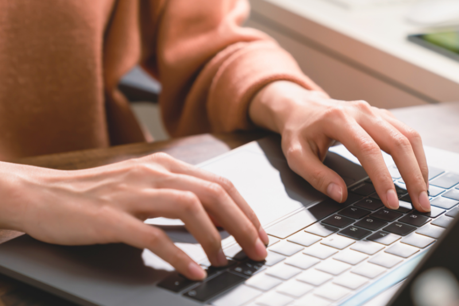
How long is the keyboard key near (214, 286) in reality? Around 41 millimeters long.
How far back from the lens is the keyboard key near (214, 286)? The camera is 439 millimeters from the keyboard key near (214, 286).
